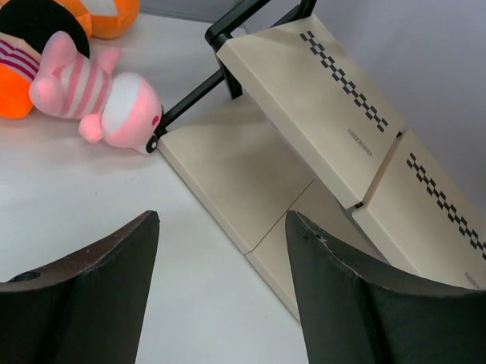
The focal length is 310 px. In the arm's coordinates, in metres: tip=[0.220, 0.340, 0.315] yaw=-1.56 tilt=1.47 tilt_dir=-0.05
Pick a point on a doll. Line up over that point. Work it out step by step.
Doll: pixel (14, 52)
Going straight down, the gripper lands at: (91, 311)
Gap right in the picture ~ -0.167 m
Gap up in the picture ~ 0.264 m
Picture right, in the arm's axes = (cos(yaw), sin(yaw)) = (cos(-1.56), sin(-1.56)) = (0.011, -1.000)
Picture up, in the arm's axes = (-sin(yaw), cos(yaw)) = (1.000, 0.011)
Move = gap right * picture right + gap up * picture up = -0.167 * (0.011, -1.000) + 0.264 * (1.000, 0.011) = (0.262, 0.170) m
Target = tip + move = (0.220, 0.340) + (0.262, 0.170) = (0.482, 0.510) m
Length of the move = sqrt(0.262**2 + 0.170**2) = 0.312 m
Lined up before moving (within 0.02 m)? 0.312 >= 0.02, so no
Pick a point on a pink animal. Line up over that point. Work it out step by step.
Pink animal: pixel (94, 99)
Going straight down, the gripper lands at: (91, 311)
Gap right in the picture ~ -0.067 m
Gap up in the picture ~ 0.234 m
Picture right, in the arm's axes = (cos(yaw), sin(yaw)) = (cos(-1.56), sin(-1.56)) = (0.011, -1.000)
Picture up, in the arm's axes = (-sin(yaw), cos(yaw)) = (1.000, 0.011)
Move = gap right * picture right + gap up * picture up = -0.067 * (0.011, -1.000) + 0.234 * (1.000, 0.011) = (0.233, 0.070) m
Target = tip + move = (0.220, 0.340) + (0.233, 0.070) = (0.453, 0.410) m
Length of the move = sqrt(0.233**2 + 0.070**2) = 0.243 m
Lined up before moving (within 0.02 m)? 0.243 >= 0.02, so no
